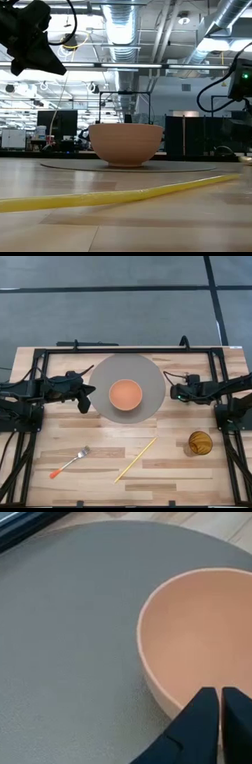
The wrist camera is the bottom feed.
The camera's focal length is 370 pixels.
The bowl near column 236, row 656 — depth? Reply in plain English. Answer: The bowl near column 236, row 656 appears at a camera distance of 32 cm.
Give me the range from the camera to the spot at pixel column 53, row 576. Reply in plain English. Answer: The spot at pixel column 53, row 576 is at a depth of 39 cm.
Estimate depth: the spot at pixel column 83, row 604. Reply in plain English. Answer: The range from the camera to the spot at pixel column 83, row 604 is 37 cm.
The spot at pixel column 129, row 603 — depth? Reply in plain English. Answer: The spot at pixel column 129, row 603 appears at a camera distance of 37 cm.
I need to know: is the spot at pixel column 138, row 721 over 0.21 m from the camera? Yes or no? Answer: yes
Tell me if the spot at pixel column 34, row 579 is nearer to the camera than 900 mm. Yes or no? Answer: yes
